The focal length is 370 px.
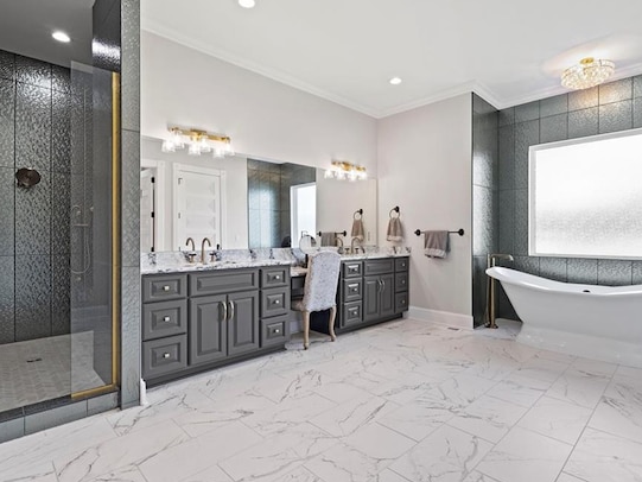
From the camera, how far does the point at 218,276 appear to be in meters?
2.83

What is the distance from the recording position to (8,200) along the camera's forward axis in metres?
3.39

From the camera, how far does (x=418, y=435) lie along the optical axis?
6.42 ft

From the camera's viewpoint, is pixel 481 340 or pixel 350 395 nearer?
pixel 350 395

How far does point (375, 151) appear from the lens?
5123mm

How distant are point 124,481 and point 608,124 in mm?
5049

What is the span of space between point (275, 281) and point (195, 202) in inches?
39.5

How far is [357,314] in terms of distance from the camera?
4.06m

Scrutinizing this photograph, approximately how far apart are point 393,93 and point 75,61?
3261 mm

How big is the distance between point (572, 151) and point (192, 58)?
4.12 m

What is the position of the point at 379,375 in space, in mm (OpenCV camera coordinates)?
(439, 1017, 2800)

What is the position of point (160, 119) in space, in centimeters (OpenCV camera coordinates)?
(-132, -100, 307)

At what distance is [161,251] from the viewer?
10.0ft

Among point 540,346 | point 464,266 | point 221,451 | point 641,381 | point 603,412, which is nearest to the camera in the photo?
point 221,451

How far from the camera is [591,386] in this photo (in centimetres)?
260

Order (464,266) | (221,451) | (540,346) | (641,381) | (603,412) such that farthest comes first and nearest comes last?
(464,266) → (540,346) → (641,381) → (603,412) → (221,451)

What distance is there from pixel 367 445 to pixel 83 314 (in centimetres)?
210

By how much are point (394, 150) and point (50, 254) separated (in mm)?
4065

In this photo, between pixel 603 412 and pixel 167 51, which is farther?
pixel 167 51

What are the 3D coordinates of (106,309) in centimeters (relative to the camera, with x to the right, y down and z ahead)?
(-135, 43, 234)

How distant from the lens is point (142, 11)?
9.32 feet

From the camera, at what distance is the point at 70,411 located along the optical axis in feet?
6.87

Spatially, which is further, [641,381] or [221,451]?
[641,381]
